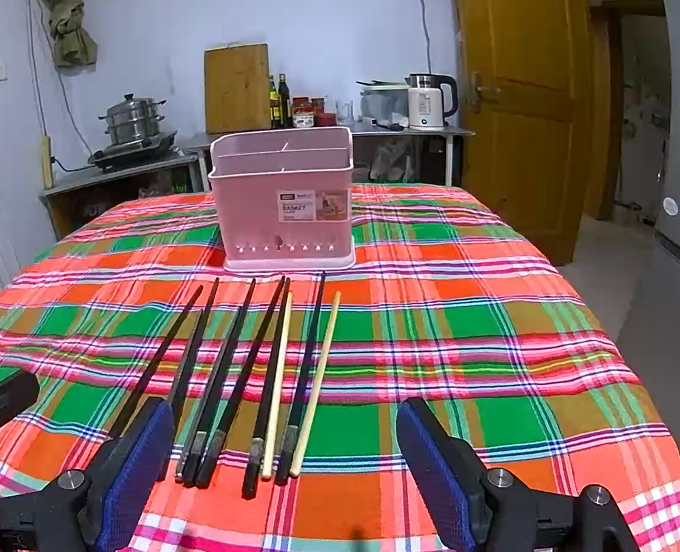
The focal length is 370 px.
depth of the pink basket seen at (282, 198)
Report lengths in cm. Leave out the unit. 37.0
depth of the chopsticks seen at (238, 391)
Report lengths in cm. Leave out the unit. 24.5
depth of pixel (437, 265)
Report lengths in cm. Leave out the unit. 40.2
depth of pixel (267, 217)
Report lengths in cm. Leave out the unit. 38.2
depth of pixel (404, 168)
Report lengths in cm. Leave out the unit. 181.1
